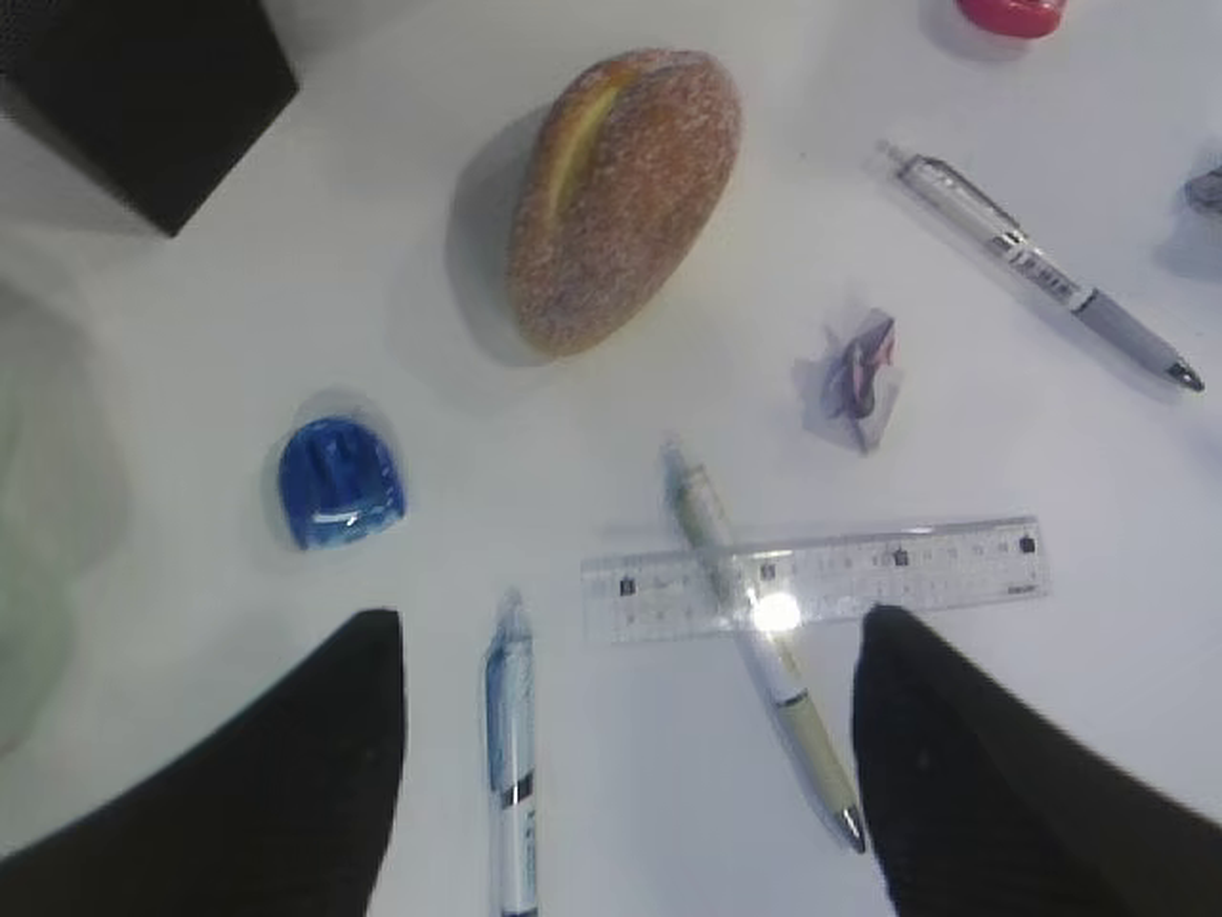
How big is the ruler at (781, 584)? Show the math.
Physical size: about 16.6 cm
Endpoints: (585, 603), (1045, 559)
Size in pixels = sqrt((1045 - 585)^2 + (603 - 559)^2) = 462 px
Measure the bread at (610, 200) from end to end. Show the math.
Physical size: about 10.7 cm
Endpoints: (538, 346), (685, 52)
Size in pixels = sqrt((685 - 538)^2 + (346 - 52)^2) = 329 px
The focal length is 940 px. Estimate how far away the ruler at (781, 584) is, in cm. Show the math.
Depth = focal length * physical size / size in pixels = 940 * 16.6 / 462 = 33.8 cm
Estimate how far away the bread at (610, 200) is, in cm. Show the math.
Depth = focal length * physical size / size in pixels = 940 * 10.7 / 329 = 30.6 cm
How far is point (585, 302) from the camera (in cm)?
29.4
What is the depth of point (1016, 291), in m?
0.356
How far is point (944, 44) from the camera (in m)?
0.369
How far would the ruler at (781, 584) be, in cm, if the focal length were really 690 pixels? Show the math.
Depth = focal length * physical size / size in pixels = 690 * 16.6 / 462 = 24.8 cm
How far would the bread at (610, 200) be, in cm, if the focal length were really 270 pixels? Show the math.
Depth = focal length * physical size / size in pixels = 270 * 10.7 / 329 = 8.8 cm
